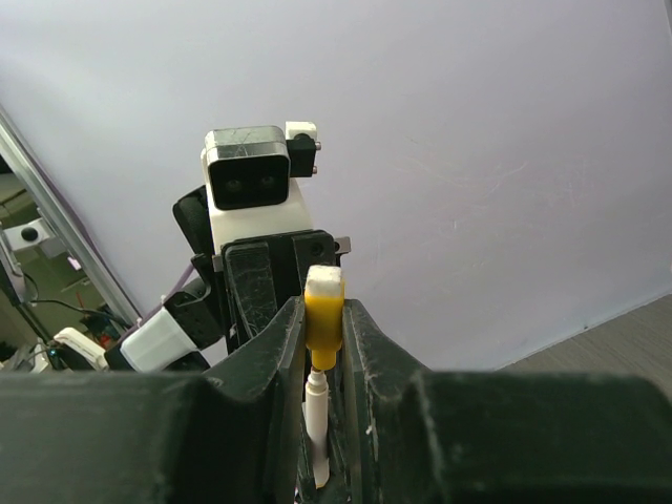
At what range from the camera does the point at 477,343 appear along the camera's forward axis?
0.780m

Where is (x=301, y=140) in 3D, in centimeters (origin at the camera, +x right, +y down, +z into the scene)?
(-1.6, -6.6, 23.2)

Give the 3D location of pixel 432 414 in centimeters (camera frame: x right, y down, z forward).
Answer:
(0.9, 1.3, 3.5)

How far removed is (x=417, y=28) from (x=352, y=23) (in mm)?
101

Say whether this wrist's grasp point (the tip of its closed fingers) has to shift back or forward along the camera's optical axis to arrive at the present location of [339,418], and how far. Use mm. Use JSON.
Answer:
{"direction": "forward", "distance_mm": 33}

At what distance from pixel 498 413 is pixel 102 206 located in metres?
0.785

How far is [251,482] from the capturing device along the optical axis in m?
0.059

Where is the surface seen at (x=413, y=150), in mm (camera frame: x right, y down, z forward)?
(137, -176, 682)

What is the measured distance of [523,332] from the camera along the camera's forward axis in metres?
0.776

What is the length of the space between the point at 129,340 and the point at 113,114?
0.394 metres

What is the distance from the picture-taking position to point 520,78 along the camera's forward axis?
0.653m

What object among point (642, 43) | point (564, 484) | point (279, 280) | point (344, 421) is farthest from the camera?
point (642, 43)

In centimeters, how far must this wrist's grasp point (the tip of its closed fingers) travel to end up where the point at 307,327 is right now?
1.6

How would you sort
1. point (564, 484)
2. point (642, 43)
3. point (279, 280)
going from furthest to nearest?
point (642, 43)
point (279, 280)
point (564, 484)

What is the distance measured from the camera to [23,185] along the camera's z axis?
0.683 meters

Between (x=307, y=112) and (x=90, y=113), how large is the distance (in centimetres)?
34.8

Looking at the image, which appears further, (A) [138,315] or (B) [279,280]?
(A) [138,315]

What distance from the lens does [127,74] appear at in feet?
2.107

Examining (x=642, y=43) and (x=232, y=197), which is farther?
(x=642, y=43)

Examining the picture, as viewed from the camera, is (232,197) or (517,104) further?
(517,104)

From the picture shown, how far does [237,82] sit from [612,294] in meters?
0.762

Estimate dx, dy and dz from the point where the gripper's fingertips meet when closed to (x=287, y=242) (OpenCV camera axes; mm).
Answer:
(-22, -26, 79)

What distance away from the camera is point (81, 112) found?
0.657m

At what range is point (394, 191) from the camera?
27.60 inches

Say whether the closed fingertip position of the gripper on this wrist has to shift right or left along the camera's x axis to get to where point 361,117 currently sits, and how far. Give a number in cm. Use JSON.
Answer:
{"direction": "right", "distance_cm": 5.3}

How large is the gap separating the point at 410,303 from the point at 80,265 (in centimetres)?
60.3

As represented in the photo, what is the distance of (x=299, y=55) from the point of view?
0.638 m
